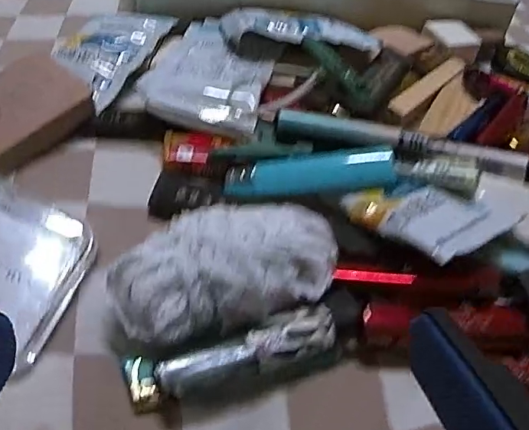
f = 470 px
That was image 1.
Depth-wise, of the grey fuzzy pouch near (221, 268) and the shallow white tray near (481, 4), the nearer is the grey fuzzy pouch.
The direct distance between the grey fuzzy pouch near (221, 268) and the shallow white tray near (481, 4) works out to 12.2 inches.
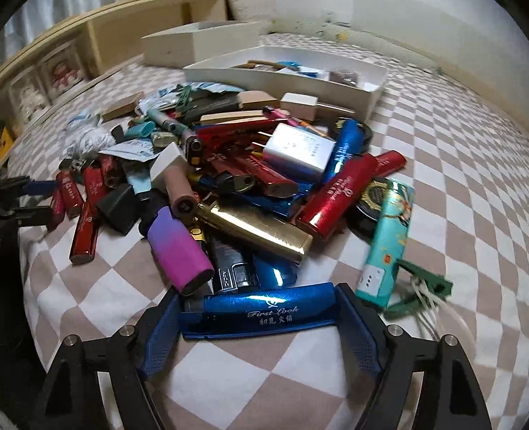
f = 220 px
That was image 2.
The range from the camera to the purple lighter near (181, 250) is 4.1 inches.
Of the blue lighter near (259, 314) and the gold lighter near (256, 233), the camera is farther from the gold lighter.
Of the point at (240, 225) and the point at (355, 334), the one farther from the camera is the point at (240, 225).
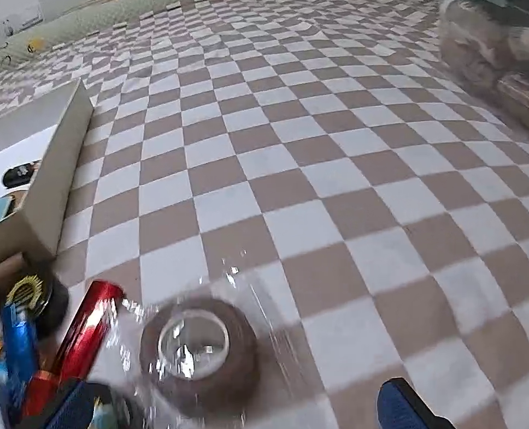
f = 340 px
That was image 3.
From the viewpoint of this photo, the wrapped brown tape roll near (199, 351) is 4.9 inches away.
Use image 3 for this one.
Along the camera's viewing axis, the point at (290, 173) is 9.5 inches out.
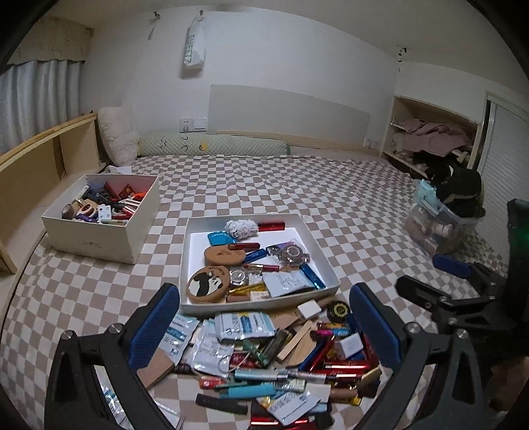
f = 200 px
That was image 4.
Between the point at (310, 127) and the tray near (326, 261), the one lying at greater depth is the point at (310, 127).
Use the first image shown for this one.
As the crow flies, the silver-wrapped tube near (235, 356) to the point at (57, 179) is 5.0 inches.
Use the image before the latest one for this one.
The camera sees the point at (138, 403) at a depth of 5.1 inches.
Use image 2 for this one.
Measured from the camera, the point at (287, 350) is 3.6 inches away.
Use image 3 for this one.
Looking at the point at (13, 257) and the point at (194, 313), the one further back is the point at (13, 257).
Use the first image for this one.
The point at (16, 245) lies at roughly 7.0 inches from the camera.
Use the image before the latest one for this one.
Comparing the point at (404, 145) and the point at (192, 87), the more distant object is the point at (192, 87).
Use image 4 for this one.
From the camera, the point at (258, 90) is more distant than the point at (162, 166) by 6.1 inches.
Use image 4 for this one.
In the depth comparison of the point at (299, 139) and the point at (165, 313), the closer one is the point at (165, 313).
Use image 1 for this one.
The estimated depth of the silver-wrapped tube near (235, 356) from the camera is 6.2 inches.
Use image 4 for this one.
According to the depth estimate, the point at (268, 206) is 27.0 inches from the camera.
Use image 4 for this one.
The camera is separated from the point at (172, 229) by 21.3 inches.
